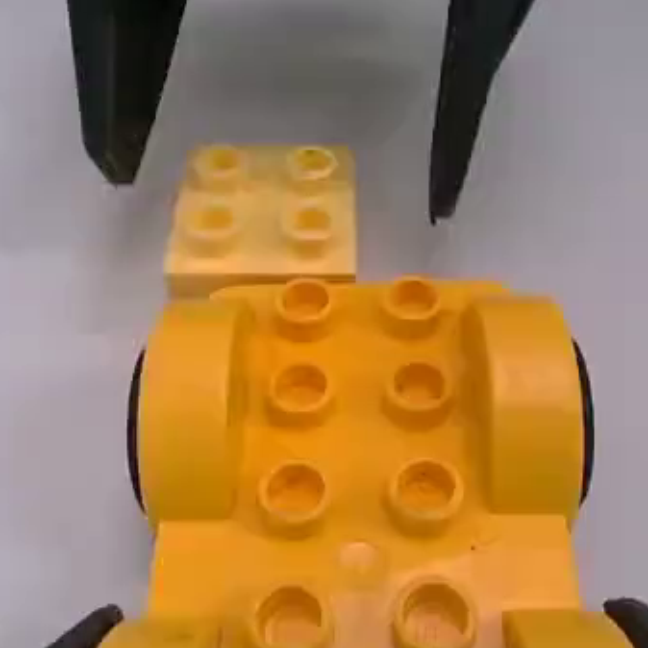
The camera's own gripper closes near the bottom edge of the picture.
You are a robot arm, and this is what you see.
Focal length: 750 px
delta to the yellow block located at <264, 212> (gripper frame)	Left 0.7 inches, up 1.6 inches, forward 2.4 inches
